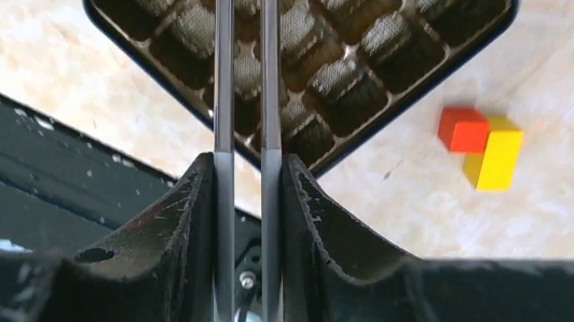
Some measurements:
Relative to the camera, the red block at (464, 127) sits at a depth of 326 millimeters.
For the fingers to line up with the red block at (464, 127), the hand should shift 145 millimeters to the right.
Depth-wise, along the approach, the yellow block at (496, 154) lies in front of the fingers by 103 millimeters.
